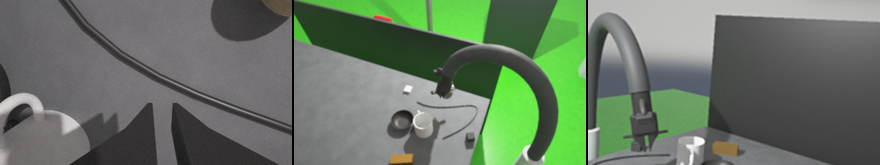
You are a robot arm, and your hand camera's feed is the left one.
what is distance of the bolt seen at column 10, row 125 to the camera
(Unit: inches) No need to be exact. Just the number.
9
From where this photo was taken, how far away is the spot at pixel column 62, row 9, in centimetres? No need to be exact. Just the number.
19
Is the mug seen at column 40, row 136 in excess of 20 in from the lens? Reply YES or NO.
NO
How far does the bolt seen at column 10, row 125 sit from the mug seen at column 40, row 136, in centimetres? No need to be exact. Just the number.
7
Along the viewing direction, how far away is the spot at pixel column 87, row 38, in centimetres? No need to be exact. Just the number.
20
